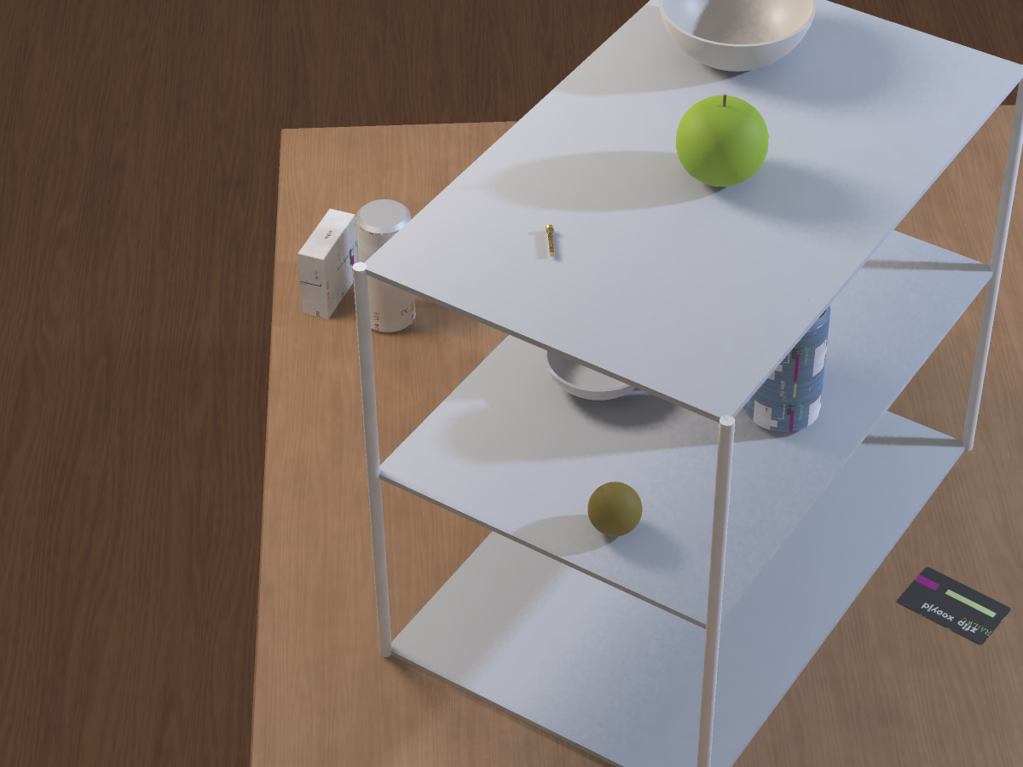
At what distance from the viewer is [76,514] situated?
3.237 meters

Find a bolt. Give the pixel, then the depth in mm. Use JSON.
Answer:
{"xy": [551, 241], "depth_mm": 1816}

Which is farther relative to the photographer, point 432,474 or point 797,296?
point 432,474

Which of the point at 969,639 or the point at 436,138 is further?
the point at 436,138

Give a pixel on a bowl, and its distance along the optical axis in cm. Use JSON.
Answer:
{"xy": [737, 30], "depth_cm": 202.5}

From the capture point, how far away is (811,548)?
217.6cm

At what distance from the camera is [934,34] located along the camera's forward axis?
4.061 meters

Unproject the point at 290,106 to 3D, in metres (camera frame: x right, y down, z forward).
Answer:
(-0.360, -0.451, 3.925)

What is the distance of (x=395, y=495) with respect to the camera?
7.344 ft

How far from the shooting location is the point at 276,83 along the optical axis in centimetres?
397.6

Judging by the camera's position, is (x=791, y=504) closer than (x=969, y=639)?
Yes

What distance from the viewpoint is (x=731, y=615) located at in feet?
6.942

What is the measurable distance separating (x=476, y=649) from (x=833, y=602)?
319 mm

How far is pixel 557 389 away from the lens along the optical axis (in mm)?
2018

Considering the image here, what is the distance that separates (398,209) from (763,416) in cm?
52.8

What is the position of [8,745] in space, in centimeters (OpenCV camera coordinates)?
(-61.5, 44.2, 294.4)

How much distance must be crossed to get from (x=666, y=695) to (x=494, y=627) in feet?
0.547

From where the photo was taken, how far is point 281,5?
13.604 feet

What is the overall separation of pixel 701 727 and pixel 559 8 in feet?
7.940
